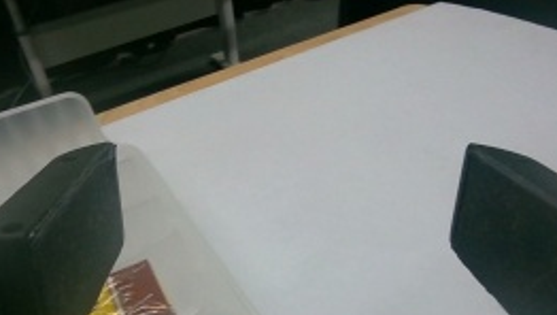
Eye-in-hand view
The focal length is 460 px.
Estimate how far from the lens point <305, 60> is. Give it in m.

0.519

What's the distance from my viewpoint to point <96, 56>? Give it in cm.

213.9

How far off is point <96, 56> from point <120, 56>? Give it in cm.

11.6

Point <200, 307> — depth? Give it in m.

0.251

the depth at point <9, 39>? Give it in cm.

185.4

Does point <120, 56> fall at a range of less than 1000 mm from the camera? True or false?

false

